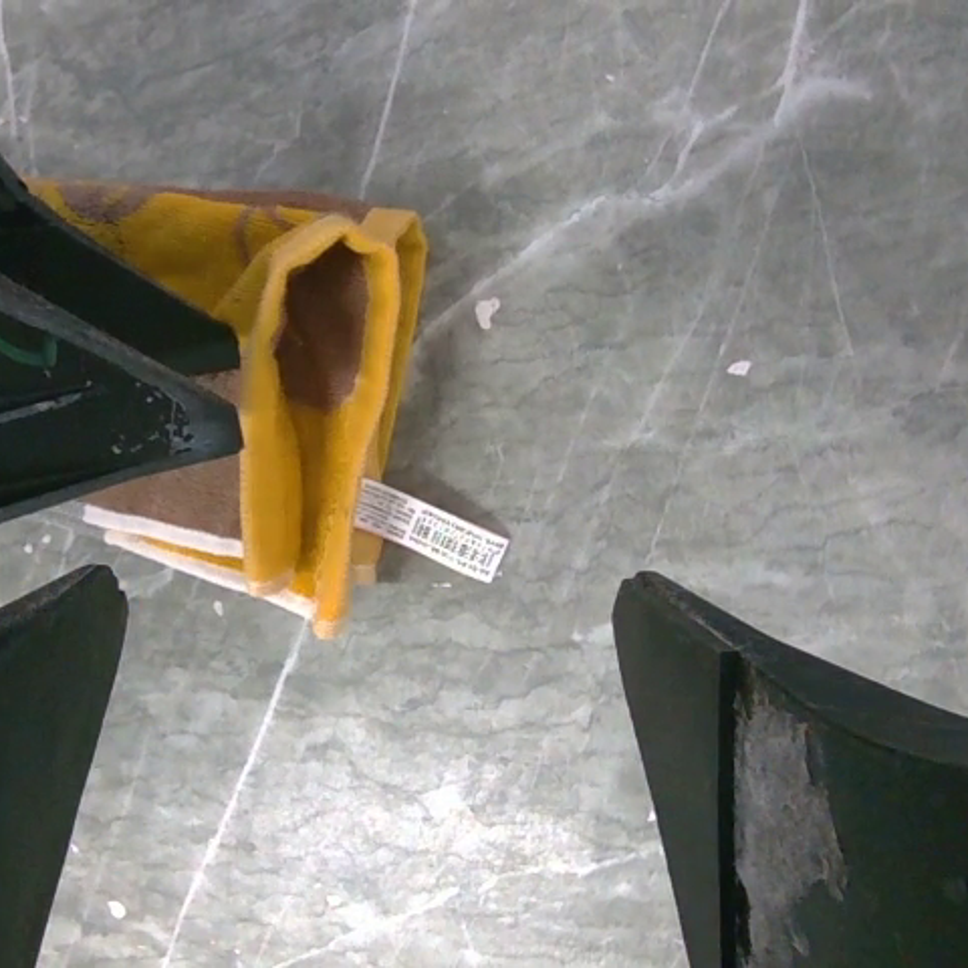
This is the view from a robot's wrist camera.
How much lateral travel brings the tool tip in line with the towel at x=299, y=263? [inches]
left by 0.9 in
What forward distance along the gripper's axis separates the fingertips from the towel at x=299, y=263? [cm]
about 12.7 cm
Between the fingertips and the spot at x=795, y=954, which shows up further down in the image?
the spot at x=795, y=954
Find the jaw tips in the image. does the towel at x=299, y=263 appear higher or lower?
higher
